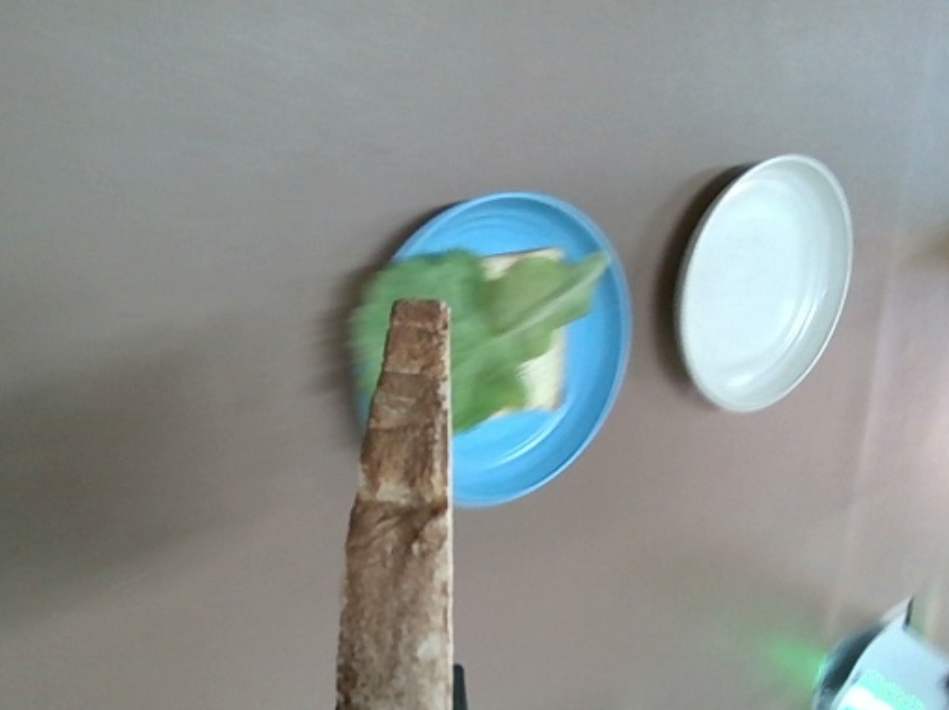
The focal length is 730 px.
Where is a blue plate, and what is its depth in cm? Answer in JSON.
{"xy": [515, 453], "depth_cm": 50.2}
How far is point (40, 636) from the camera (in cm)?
38.3
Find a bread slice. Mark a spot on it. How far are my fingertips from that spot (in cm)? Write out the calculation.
Where the fingertips would meet: at (407, 707), depth ≈ 16.4 cm
Bread slice: at (396, 617), depth ≈ 11.8 cm
Forward = object depth − fingertip depth = 11.8 − 16.4 = -4.6 cm
Right of the fingertips ≈ 0.1 cm
Down from the fingertips ≈ -3.2 cm
Straight-line distance = √(forward² + right² + down²) = √((-4.6)² + 0.1² + (-3.2)²) = 5.6 cm
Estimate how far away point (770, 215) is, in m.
0.573
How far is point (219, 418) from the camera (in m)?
0.400
